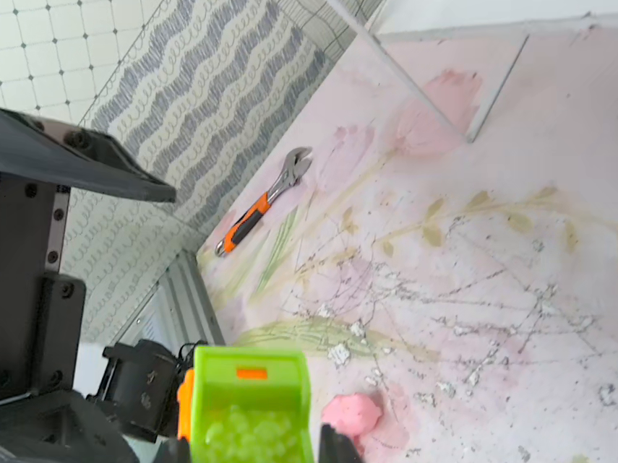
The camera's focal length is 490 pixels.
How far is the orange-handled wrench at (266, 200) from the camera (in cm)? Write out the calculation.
Actual span: about 19.3 cm
Edge pixels: (225, 254), (308, 147)
Span in the image = sqrt((308 - 225)^2 + (254 - 147)^2) = 135 px
Distance from the camera = focal length * actual span / span in the image = 490 * 19.3 / 135 = 70.1 cm
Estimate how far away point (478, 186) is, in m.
0.46
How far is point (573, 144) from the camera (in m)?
0.41
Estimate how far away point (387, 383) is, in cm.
43.3
